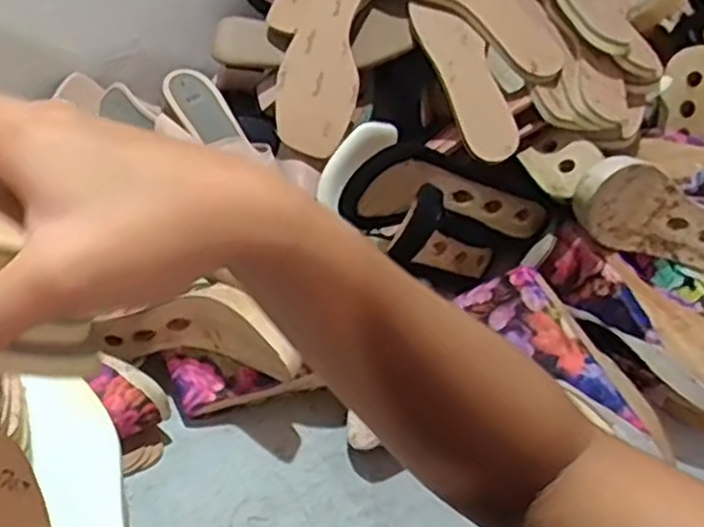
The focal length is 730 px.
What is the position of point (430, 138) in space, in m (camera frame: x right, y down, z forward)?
(0.082, -0.134, 0.806)

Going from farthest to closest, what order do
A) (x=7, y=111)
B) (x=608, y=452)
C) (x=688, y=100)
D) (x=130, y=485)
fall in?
(x=688, y=100) > (x=130, y=485) > (x=608, y=452) > (x=7, y=111)

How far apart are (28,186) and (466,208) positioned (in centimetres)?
58.3

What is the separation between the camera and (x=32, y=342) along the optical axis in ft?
0.737

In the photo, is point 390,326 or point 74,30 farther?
point 74,30

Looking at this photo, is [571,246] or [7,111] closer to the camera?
[7,111]

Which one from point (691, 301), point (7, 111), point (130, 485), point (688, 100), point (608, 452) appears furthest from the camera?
point (688, 100)

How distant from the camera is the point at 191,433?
0.660m

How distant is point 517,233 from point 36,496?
61.3 centimetres

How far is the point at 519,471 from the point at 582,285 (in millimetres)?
467

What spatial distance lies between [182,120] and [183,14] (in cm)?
16.4

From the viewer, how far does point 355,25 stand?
2.658 ft

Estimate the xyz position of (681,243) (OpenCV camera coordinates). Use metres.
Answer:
(0.315, -0.018, 0.750)

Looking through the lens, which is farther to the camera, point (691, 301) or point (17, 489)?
point (691, 301)

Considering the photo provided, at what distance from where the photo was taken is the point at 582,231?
0.744 metres

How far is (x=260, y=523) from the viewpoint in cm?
60.8

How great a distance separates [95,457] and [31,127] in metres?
0.291

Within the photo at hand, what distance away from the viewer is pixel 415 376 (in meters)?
0.279

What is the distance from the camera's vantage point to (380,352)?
0.267 metres

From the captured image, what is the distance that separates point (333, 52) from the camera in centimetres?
76.9

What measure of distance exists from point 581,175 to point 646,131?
0.165m

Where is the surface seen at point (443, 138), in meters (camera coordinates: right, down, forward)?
(0.092, -0.129, 0.778)

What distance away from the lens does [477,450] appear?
305 mm
